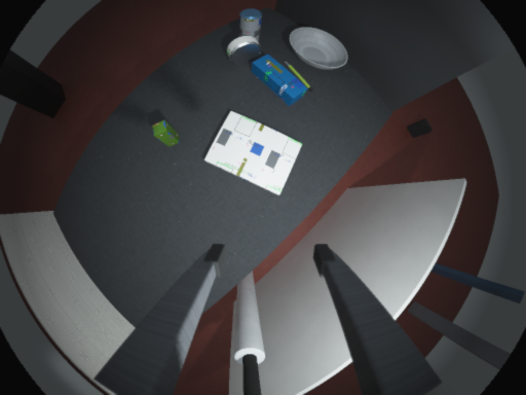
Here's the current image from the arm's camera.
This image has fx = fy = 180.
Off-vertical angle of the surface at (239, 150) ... 90 deg
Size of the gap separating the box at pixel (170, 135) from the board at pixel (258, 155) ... 3 inches
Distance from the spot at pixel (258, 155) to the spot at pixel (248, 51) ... 11 inches
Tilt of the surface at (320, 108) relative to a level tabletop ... 0 deg
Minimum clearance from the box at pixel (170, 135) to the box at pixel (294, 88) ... 10 inches
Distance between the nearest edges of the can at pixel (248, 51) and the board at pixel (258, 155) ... 6 inches
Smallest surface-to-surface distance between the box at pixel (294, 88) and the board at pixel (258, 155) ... 3 inches
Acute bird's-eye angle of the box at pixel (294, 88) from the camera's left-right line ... 48 deg
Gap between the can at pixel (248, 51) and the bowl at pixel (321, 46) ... 3 inches
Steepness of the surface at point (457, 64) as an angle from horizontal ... 90 deg
